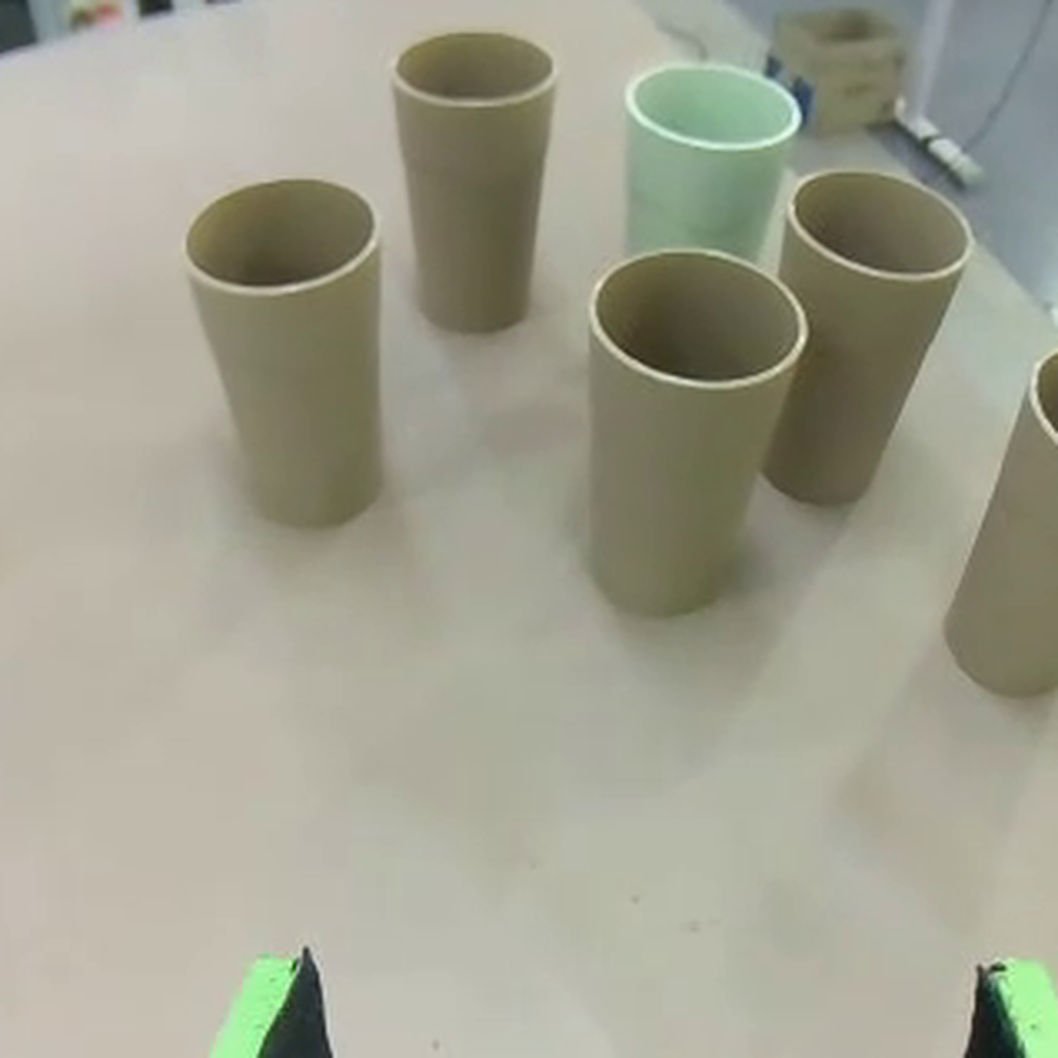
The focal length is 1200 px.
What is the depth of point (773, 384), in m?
0.450
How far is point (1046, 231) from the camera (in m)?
2.381
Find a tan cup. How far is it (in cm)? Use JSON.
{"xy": [284, 254], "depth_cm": 53.7}
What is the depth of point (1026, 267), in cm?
228.9
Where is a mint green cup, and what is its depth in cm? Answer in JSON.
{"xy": [700, 191], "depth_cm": 55.9}
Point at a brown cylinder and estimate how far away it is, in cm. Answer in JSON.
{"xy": [889, 241], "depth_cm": 54.6}
